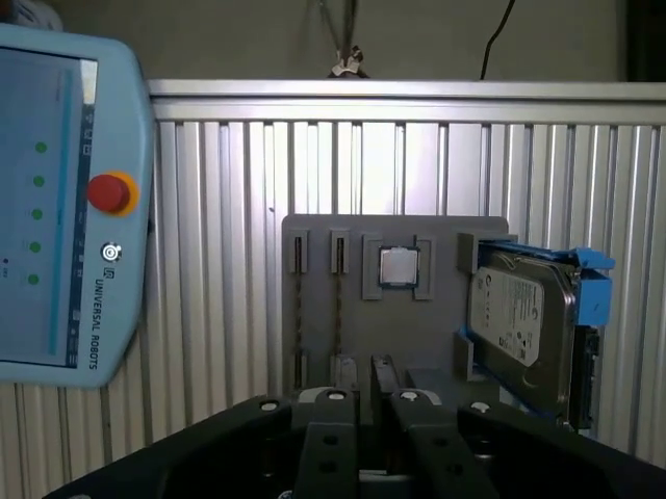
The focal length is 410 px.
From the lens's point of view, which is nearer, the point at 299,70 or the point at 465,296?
the point at 465,296

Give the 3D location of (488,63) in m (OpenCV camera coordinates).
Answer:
(0.434, -0.536, 1.146)

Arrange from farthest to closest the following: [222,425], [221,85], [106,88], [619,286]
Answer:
[619,286] → [221,85] → [106,88] → [222,425]

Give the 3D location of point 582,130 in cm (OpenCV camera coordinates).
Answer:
(22.7, -11.4, 37.3)

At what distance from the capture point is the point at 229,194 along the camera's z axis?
37.2cm

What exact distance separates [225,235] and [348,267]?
0.117 metres

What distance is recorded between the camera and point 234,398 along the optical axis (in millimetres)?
380

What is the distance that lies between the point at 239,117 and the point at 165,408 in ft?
0.919

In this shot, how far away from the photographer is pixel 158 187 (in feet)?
1.211

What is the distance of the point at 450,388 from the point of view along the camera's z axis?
1.250 ft

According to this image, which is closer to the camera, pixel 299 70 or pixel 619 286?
pixel 619 286

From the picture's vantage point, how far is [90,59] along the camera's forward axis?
12.92 inches

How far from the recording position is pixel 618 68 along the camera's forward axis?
1172 millimetres

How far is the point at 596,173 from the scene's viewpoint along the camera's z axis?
0.376 m

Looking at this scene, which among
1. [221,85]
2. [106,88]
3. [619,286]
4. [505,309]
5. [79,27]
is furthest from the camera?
[79,27]

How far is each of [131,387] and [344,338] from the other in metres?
0.207

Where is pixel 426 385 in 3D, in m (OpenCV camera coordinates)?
(0.078, 0.111, 0.349)

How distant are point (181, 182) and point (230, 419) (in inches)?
12.27

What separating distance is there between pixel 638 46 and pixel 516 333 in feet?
4.246

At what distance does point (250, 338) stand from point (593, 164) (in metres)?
0.357

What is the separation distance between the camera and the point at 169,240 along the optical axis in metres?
0.373

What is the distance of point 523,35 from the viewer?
114.2 cm

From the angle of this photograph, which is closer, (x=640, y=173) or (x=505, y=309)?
(x=505, y=309)
